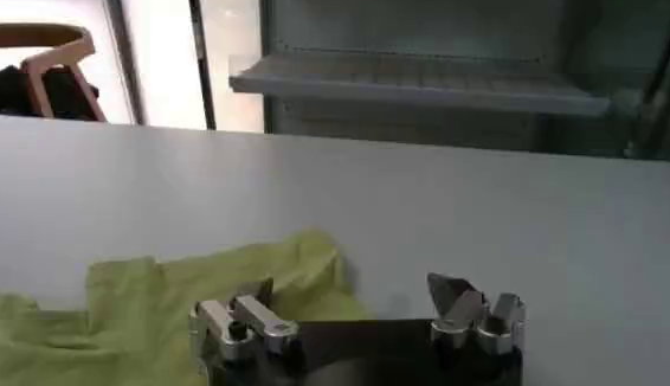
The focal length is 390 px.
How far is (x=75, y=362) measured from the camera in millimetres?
188

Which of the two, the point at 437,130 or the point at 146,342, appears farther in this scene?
the point at 437,130

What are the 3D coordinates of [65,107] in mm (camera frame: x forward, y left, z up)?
(1452, 984, 312)

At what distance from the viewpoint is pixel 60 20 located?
5.535 ft

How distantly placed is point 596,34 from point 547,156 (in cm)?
80.7

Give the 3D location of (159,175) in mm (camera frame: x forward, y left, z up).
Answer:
(370, 164, 16)

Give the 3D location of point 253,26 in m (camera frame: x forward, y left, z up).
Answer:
(1.502, 0.306, 0.626)

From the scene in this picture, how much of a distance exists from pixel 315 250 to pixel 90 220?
0.177 metres

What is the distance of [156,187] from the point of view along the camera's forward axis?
13.79 inches

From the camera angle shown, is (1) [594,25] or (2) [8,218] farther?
(1) [594,25]

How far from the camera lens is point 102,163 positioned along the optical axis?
0.392 meters

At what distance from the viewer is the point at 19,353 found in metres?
0.193

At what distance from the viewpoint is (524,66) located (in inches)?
45.97

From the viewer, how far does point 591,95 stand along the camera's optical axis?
0.940m

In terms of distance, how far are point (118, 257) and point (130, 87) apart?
172.0 cm

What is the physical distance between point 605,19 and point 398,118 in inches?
24.23

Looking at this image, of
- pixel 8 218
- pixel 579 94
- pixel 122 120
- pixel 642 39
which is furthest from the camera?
pixel 122 120

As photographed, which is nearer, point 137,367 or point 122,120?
point 137,367

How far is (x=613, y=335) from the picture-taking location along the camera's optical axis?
0.207 meters

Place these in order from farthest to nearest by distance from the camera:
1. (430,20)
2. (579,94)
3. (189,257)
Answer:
(430,20), (579,94), (189,257)

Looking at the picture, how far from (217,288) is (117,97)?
1858 mm

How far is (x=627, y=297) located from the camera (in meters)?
0.233

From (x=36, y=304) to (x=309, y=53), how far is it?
115.4 cm
